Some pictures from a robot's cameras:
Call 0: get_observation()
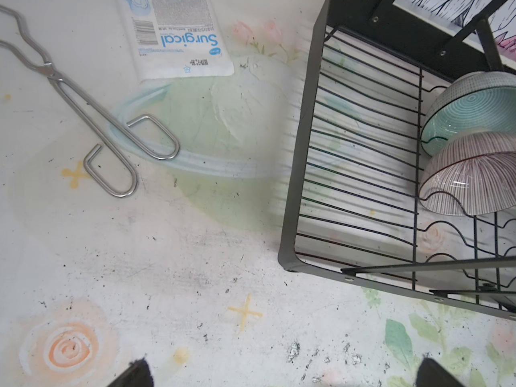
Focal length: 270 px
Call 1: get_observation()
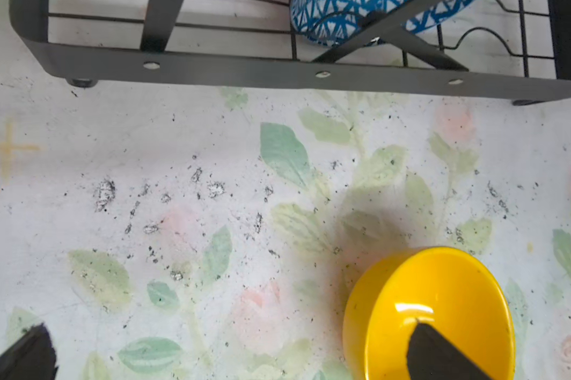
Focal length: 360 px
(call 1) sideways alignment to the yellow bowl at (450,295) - 6 inches to the right
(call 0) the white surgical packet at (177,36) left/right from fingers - 4 inches to the left
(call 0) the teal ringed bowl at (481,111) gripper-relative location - 9 inches to the right; 2 inches up; 11 inches forward
